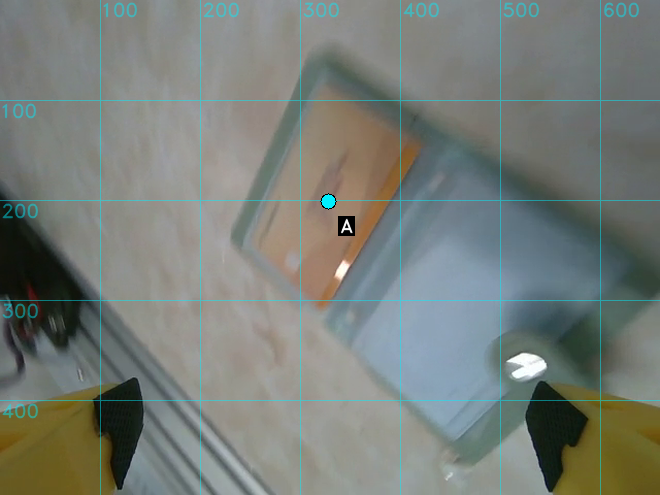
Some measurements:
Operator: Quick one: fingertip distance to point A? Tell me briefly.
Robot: Distance from the fingertips to point A: 11.4 centimeters.
